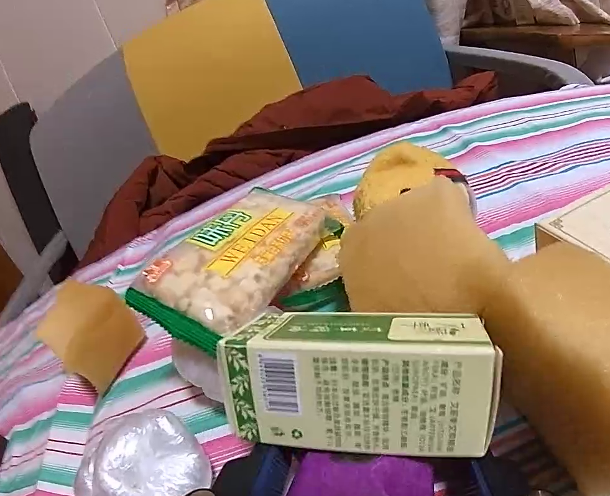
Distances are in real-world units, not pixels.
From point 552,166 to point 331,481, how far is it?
25.3 centimetres

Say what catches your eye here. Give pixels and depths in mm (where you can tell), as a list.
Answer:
- green carton [364,380]: 85 mm
- peanut-snack bag [234,269]: 150 mm
- crumpled clear plastic ball [142,468]

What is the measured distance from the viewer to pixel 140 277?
0.15 metres

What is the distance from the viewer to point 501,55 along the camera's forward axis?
0.65 m

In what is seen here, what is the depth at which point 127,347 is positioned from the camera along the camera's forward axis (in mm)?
216

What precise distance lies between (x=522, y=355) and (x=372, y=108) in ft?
1.54

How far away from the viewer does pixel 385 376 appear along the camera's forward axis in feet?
0.27

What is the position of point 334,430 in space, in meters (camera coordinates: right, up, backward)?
(0.007, -0.046, -0.089)

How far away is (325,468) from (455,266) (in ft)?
0.24

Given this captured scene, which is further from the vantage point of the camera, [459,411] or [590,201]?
[590,201]

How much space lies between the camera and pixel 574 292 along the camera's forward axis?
7.7 centimetres

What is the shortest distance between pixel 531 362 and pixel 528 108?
34.8 centimetres

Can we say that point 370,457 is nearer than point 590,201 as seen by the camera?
Yes

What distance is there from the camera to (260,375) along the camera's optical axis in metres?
0.09

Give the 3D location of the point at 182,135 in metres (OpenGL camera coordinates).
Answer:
(-0.301, 0.279, -0.875)

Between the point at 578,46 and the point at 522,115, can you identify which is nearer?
the point at 522,115

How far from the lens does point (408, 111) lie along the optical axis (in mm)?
442

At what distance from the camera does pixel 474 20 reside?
3.249ft
